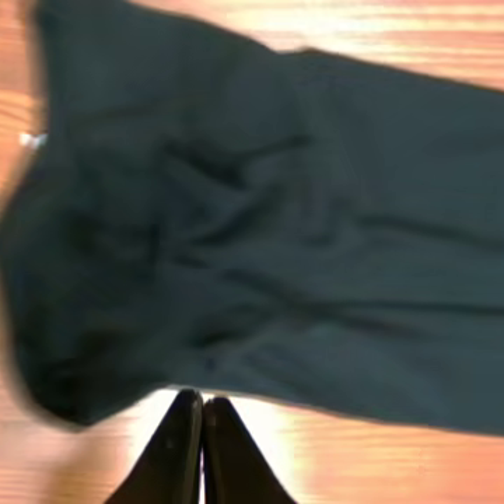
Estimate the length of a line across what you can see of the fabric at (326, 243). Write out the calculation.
True size ≈ 26.2 cm
Opposite edges: (319, 407), (336, 55)
Size in the image = √((336 - 319)² + (407 - 55)²) = 352 px
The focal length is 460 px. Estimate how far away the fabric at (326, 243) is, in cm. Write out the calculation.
Distance = focal length · true size / size in the image = 460 · 26.2 / 352 = 34.2 cm
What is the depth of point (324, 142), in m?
0.32
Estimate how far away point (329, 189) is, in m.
0.32
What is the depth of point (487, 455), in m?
0.38
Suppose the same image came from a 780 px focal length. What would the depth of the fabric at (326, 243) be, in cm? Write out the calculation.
Distance = focal length · true size / size in the image = 780 · 26.2 / 352 = 58.1 cm
